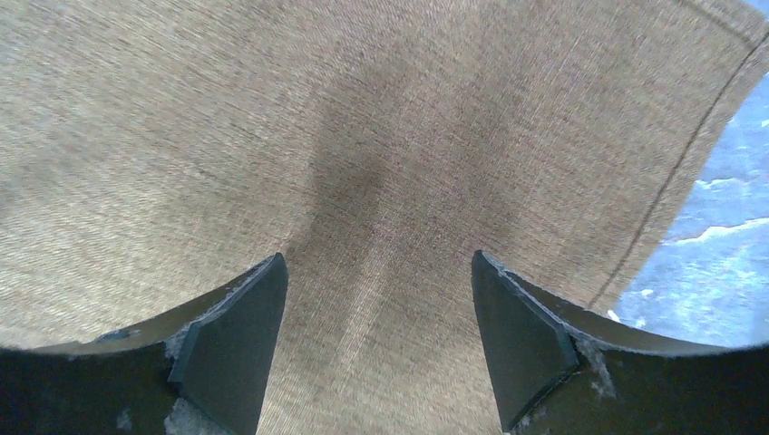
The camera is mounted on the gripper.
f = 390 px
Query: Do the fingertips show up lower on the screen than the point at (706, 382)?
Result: No.
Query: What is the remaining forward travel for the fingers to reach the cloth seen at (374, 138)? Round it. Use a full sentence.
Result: Projected onto the approach axis, the distance from the fingertips to the cloth comes to 4 cm.
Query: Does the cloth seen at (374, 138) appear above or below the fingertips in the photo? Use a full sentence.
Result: The cloth seen at (374, 138) appears above the fingertips in the photo.
